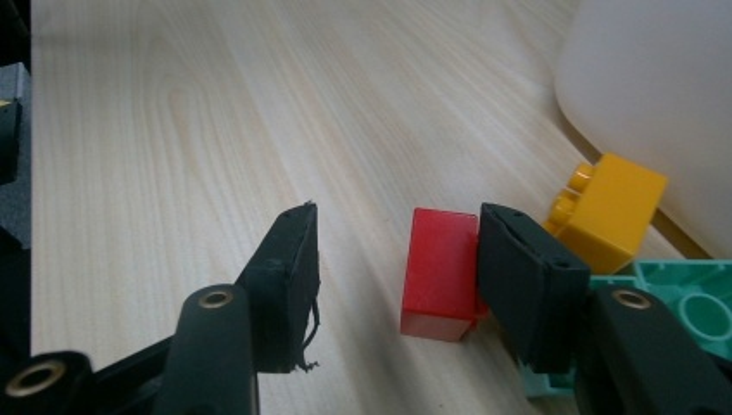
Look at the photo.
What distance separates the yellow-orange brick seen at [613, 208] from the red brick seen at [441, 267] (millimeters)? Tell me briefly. Estimated: 58 mm.
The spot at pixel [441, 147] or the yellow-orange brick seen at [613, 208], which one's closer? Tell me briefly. The yellow-orange brick seen at [613, 208], I think.
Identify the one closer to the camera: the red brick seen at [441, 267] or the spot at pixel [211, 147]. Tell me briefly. The red brick seen at [441, 267].
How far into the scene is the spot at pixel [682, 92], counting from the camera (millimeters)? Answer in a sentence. It's about 106 mm away.
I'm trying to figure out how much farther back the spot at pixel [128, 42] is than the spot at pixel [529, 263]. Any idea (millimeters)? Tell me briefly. By about 145 mm.
